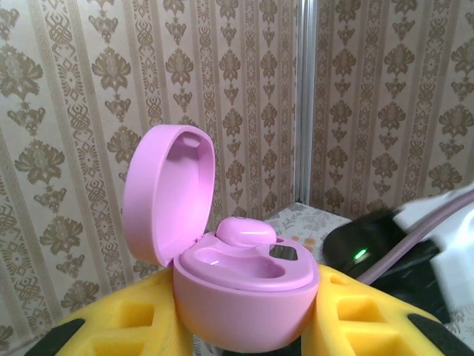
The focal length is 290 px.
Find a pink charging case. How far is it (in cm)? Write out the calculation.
Location: (246, 282)
Edge pixels: (132, 157), (293, 340)
Span in pixels = √((293 - 132)² + (340 - 157)²) = 244 px
Real span ≈ 5.7 cm
Depth = focal length × real span / span in pixels = 290 × 5.7 / 244 = 6.8 cm
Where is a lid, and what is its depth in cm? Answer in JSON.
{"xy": [168, 193], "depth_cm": 9.2}
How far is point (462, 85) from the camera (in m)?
0.62
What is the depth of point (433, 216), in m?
0.18
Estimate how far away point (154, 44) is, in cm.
55.1
